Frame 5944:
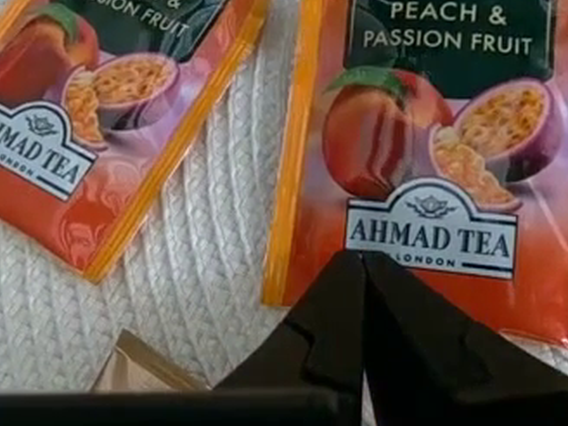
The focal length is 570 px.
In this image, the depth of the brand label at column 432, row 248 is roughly 10.1 centimeters.
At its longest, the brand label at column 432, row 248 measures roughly 3.0 centimeters.
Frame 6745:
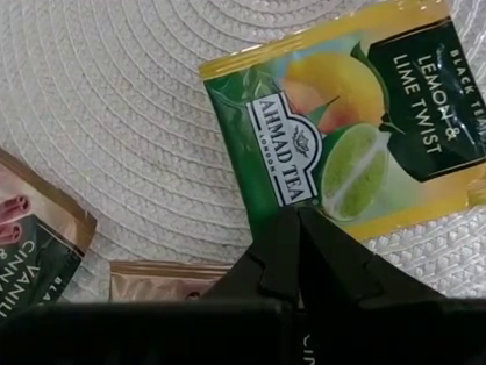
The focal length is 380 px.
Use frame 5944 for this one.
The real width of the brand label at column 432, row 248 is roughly 1.7 centimeters.
